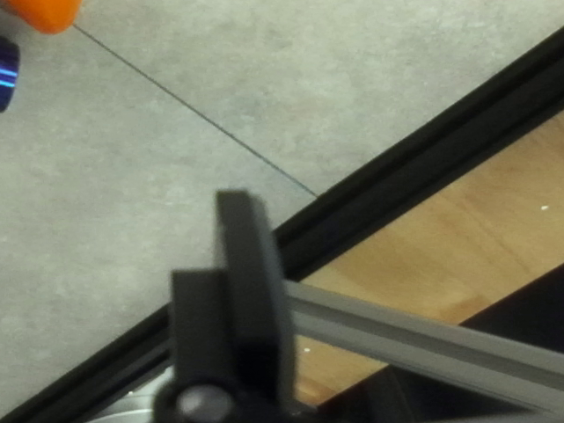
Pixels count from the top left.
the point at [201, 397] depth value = 10.7 cm
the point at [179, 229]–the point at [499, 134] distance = 14.2 cm
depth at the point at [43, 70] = 34.3 cm
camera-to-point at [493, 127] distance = 39.8 cm
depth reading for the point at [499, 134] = 39.8 cm
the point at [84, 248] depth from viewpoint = 42.1 cm
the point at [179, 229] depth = 42.4 cm
